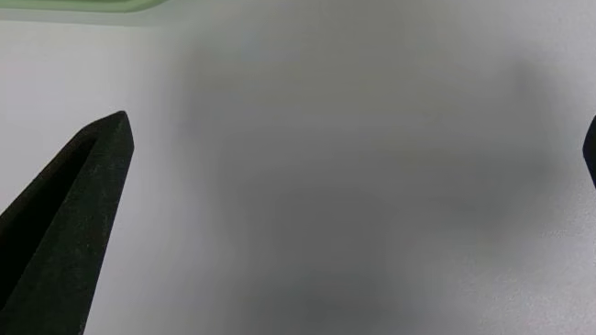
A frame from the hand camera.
**The surface at (231, 155) farther than the surface at (578, 306) by?**
2.6 centimeters.

**quick q: the surface at (555, 322) under 34 centimeters from the cam?**
Yes.

**How much distance separates the camera from the surface at (62, 232)?**
8.6 centimeters.

**Depth of the surface at (579, 324) from the viewer?**
17.3 centimeters.

**Between the surface at (435, 205) and the surface at (62, 232), what's the distance?**
12.1 centimeters.

